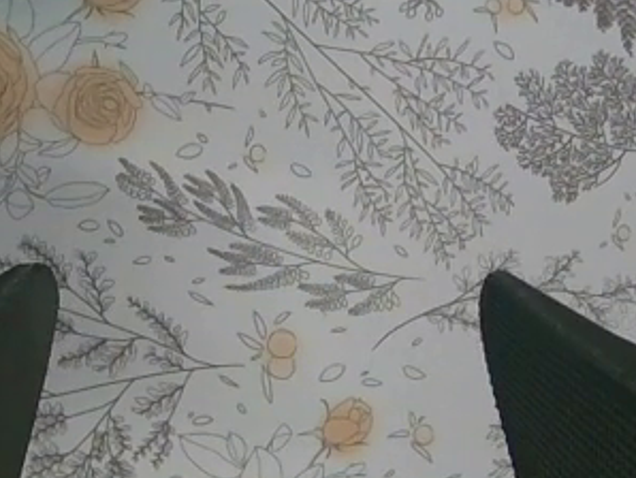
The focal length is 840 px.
Q: Checking: how far is the point at x=468, y=20 from my camera right now in cm? Reply in plain English.
A: About 30.6 centimeters.
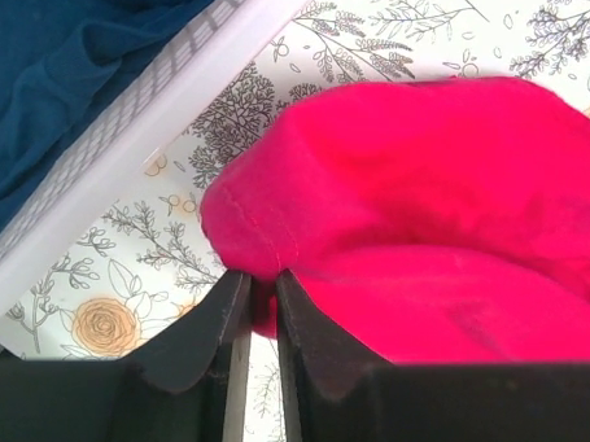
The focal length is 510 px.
Q: Checking: how far is the point at x=512, y=127 from my camera right now in cm? Reply in plain English.
A: About 25.2 centimeters.
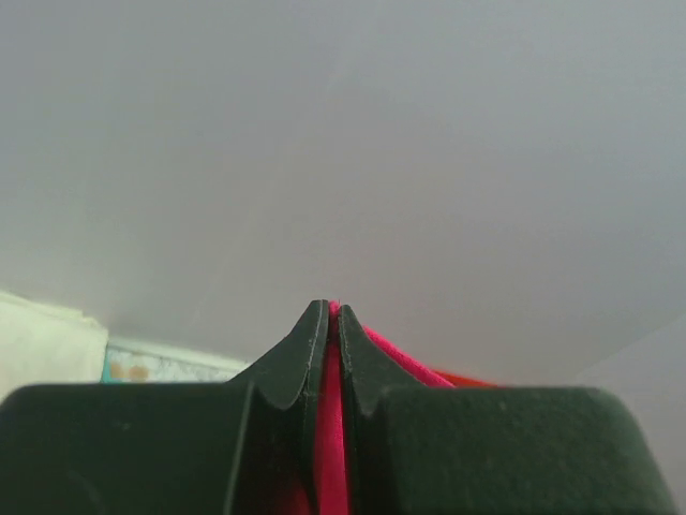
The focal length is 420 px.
Q: Checking: how far is the point at x=461, y=293 from my camera right now in cm? Reply in plain English.
A: About 69.3 centimeters.
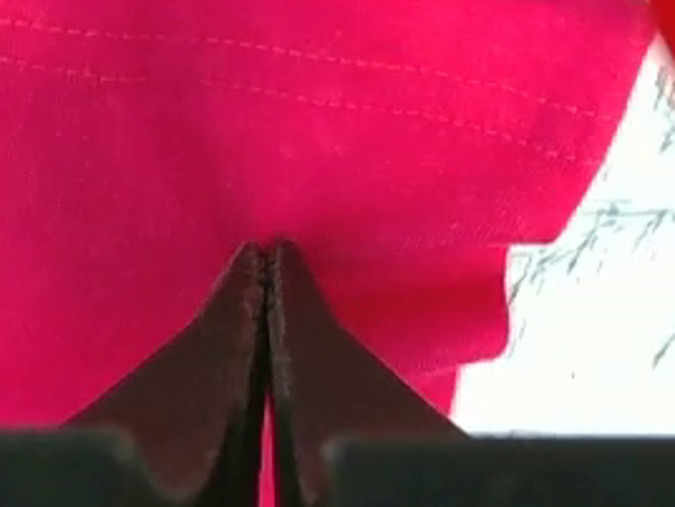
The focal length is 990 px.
Q: Checking: how far is the point at x=64, y=387 from my camera right now in cm? Reply in plain English.
A: About 15.7 centimeters.
